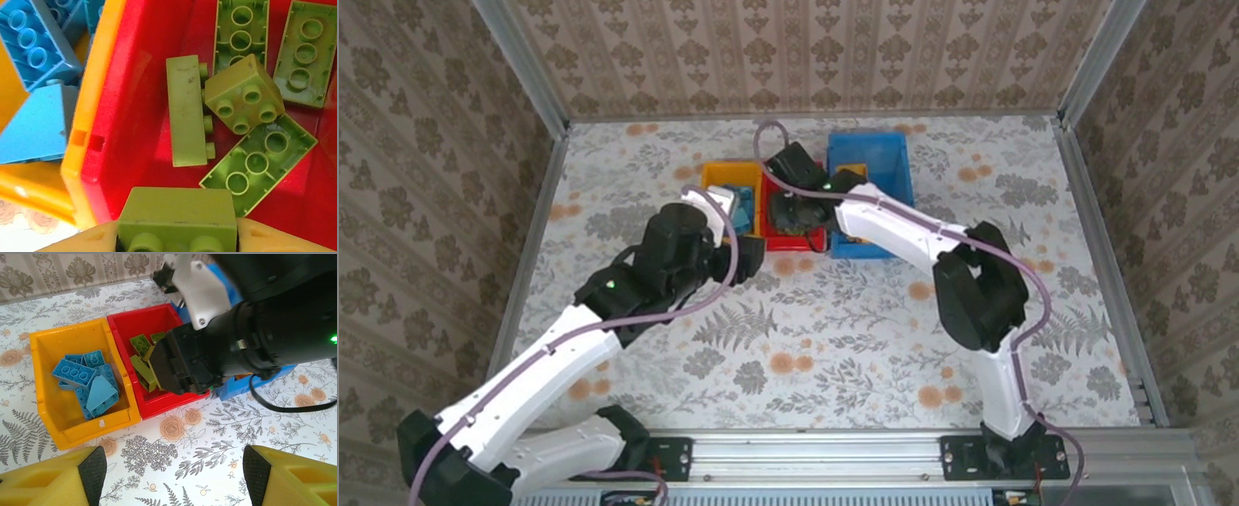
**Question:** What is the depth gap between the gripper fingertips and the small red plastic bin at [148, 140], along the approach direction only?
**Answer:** 85 mm

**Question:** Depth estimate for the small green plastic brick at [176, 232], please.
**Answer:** 75 mm

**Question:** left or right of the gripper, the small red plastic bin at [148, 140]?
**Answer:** Left

